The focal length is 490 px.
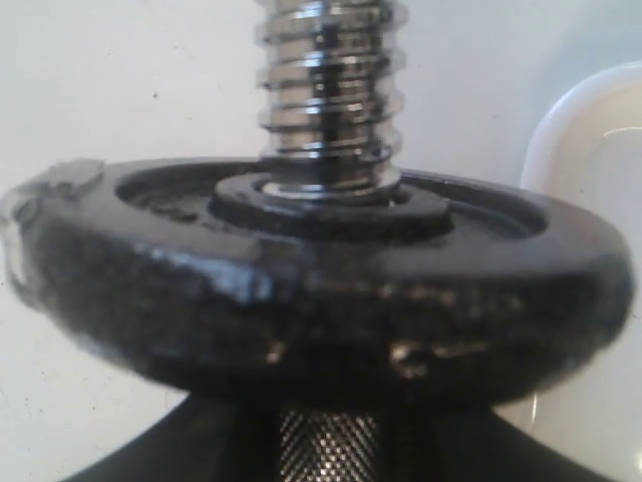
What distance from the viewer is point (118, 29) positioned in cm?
16.3

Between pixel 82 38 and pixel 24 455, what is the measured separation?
153mm

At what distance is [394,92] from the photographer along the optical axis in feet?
0.476

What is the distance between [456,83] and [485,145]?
0.020m

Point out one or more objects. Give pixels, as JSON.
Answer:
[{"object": "thread", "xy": [330, 90]}, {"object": "disc", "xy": [321, 302]}]

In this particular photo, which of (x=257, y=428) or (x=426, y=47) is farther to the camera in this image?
(x=426, y=47)

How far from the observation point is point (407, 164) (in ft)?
0.502

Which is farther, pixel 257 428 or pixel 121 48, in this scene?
pixel 121 48

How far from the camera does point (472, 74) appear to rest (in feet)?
0.485

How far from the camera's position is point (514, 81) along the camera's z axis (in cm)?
14.6

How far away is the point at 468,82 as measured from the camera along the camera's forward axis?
14.8cm

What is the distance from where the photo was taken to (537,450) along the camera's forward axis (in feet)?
0.215

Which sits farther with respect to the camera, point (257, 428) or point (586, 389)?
point (586, 389)

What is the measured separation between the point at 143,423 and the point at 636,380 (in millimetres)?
161

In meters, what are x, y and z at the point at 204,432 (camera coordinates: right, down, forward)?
(-0.016, 0.030, 0.070)

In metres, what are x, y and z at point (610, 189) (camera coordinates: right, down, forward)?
(0.086, -0.009, 0.147)

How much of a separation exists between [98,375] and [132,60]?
0.361 ft

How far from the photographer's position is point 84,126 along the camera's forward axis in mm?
169
